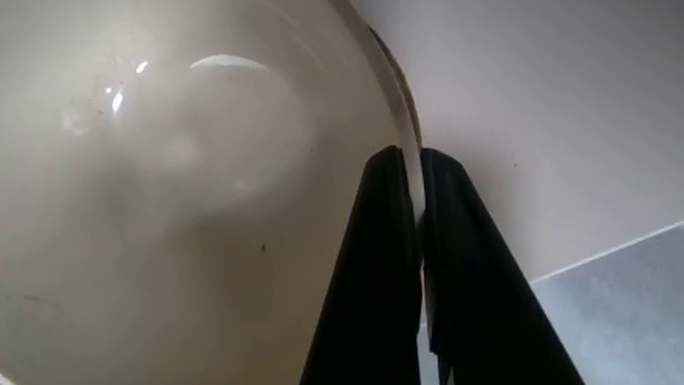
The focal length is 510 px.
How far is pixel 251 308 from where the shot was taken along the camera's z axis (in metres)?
0.164

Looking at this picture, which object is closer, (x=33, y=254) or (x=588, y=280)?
(x=33, y=254)

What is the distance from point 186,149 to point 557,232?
131 millimetres

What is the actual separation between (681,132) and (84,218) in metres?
0.197

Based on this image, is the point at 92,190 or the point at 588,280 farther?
the point at 588,280

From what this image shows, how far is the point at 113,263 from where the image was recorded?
17.1 centimetres

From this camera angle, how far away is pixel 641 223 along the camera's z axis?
0.161 metres

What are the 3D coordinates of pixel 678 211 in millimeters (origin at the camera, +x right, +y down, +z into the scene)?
(109, 6, 156)

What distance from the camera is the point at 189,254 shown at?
0.173 m

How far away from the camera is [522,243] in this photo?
0.586 ft

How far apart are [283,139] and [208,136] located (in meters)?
0.027

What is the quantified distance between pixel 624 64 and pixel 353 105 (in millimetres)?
98

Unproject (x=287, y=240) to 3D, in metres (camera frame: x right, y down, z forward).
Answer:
(-0.017, 0.015, 0.163)

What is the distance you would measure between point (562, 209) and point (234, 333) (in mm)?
118

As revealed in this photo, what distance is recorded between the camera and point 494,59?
0.613 ft

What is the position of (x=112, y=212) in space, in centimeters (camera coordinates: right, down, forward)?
(-7.6, 0.6, 17.3)

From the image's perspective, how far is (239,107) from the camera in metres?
0.165

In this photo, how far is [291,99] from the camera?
0.519 ft

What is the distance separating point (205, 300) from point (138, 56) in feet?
0.266

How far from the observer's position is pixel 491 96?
187 mm

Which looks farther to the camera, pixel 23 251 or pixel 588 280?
pixel 588 280
